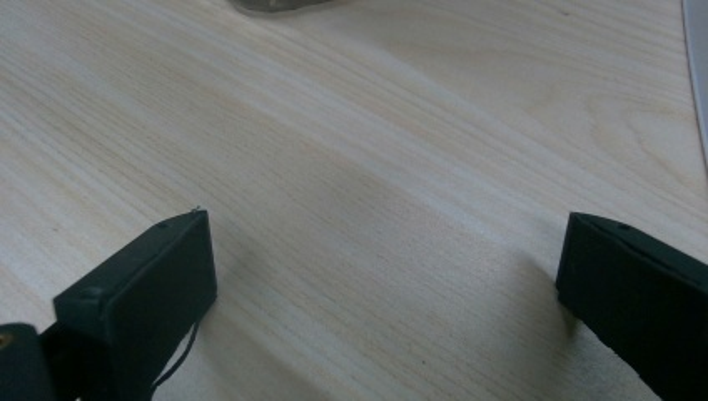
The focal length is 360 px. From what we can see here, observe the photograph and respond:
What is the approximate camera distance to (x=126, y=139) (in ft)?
0.394

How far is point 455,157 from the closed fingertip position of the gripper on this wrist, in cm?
3.2

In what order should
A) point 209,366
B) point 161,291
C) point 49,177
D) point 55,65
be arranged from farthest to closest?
1. point 55,65
2. point 49,177
3. point 209,366
4. point 161,291

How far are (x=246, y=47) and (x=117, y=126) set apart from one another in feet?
0.178

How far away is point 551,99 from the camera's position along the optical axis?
0.129m

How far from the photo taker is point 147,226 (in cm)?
10.6

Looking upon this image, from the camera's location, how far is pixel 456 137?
121 millimetres

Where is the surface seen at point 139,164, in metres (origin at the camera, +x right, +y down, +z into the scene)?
(-0.069, -0.011, 0.116)

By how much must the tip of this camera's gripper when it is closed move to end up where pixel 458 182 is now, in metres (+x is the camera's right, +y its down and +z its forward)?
(0.024, -0.012, 0.001)

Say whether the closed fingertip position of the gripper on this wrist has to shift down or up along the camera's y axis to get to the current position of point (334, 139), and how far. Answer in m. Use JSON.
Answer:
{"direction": "up", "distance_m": 0.027}

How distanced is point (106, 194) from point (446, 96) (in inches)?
4.58

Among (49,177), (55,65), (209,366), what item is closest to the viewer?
(209,366)

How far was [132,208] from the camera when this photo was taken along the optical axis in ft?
0.357

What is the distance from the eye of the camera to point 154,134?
0.121 meters

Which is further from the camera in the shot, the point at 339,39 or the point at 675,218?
the point at 339,39

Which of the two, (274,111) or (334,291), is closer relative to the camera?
(334,291)

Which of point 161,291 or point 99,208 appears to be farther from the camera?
point 99,208

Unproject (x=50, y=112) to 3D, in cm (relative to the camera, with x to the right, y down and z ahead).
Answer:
(-10.5, -3.0, 12.5)

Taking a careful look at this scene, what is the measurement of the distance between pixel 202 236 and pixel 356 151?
57mm

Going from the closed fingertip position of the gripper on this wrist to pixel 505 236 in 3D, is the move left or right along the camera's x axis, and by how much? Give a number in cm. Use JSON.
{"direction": "right", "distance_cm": 3.5}

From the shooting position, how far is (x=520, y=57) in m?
0.138

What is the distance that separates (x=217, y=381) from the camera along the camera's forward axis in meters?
0.088

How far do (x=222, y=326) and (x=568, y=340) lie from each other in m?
0.089

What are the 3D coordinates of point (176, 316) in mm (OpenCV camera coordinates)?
(-34, 23, 70)

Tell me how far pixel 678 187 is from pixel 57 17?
0.236m

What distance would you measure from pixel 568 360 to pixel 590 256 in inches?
1.30

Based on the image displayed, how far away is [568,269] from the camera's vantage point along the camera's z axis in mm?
81
